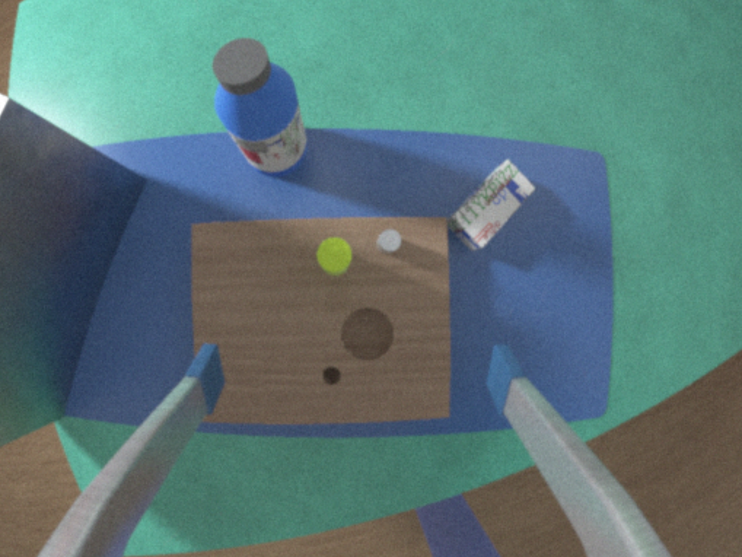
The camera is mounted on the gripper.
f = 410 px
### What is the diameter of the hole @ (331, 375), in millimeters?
14

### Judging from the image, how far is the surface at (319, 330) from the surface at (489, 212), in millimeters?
159

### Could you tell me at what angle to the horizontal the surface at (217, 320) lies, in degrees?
0

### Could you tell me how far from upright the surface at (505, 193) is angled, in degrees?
90

